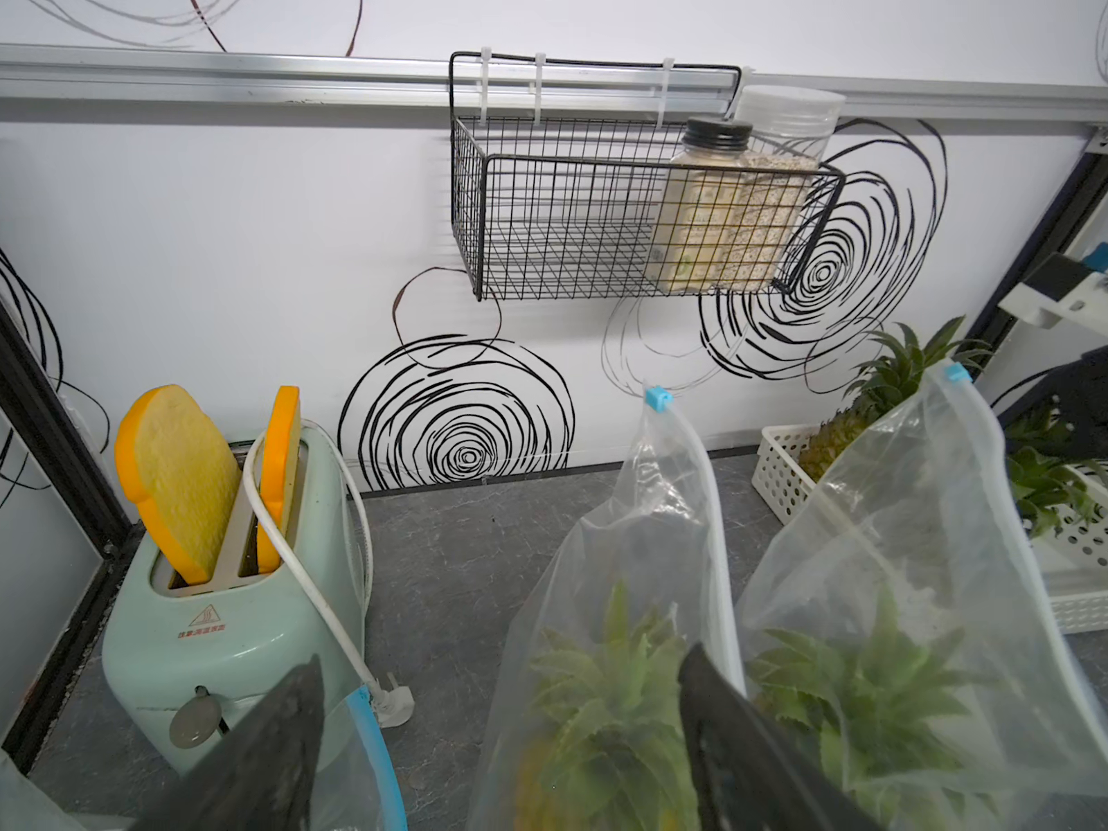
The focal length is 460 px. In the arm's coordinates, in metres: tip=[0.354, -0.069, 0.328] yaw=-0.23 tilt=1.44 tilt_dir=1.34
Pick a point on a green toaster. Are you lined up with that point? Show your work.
Green toaster: at (241, 620)
Where the gripper would land, going straight down: below the picture
Offset right in the picture ≈ -0.146 m
Offset up in the picture ≈ 0.115 m
Picture right, in the arm's axes = (cos(yaw), sin(yaw)) = (cos(-0.23), sin(-0.23)) = (0.974, -0.228)
Picture up, in the arm's axes = (-sin(yaw), cos(yaw)) = (0.228, 0.974)
Move = offset right × picture right + offset up × picture up = -0.146 × (0.974, -0.228) + 0.115 × (0.228, 0.974) = (-0.116, 0.145) m
New position = tip + move = (0.354, -0.069) + (-0.116, 0.145) = (0.238, 0.076) m
Distance to move = √((-0.116)² + 0.145²) = 0.186 m
Lined up (within 0.02 m)? 0.186 ≥ 0.02, so no
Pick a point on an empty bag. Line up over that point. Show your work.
Empty bag: at (372, 748)
Where the gripper would land, going straight down: below the picture
Offset right in the picture ≈ -0.070 m
Offset up in the picture ≈ 0.085 m
Picture right, in the arm's axes = (cos(yaw), sin(yaw)) = (cos(-0.23), sin(-0.23)) = (0.974, -0.228)
Picture up, in the arm's axes = (-sin(yaw), cos(yaw)) = (0.228, 0.974)
Move = offset right × picture right + offset up × picture up = -0.070 × (0.974, -0.228) + 0.085 × (0.228, 0.974) = (-0.049, 0.099) m
New position = tip + move = (0.354, -0.069) + (-0.049, 0.099) = (0.305, 0.030) m
Distance to move = √((-0.049)² + 0.099²) = 0.110 m
Lined up already (within 0.02 m)? 0.110 ≥ 0.02, so no
